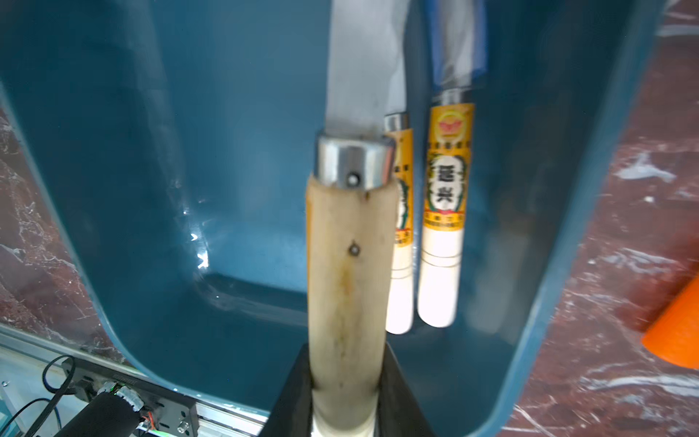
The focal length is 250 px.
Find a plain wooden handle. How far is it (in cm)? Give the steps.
Position in the image: (338, 335)
Endpoints: (308, 304), (386, 308)
Apparent span = sqrt((386 - 308)^2 + (308 - 304)^2) = 78 px
Actual span: about 1.9 cm
Depth = focal length * actual span / apparent span = 250 * 1.9 / 78 = 6.1 cm
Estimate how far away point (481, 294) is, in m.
0.135
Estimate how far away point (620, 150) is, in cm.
13.1
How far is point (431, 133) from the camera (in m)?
0.131
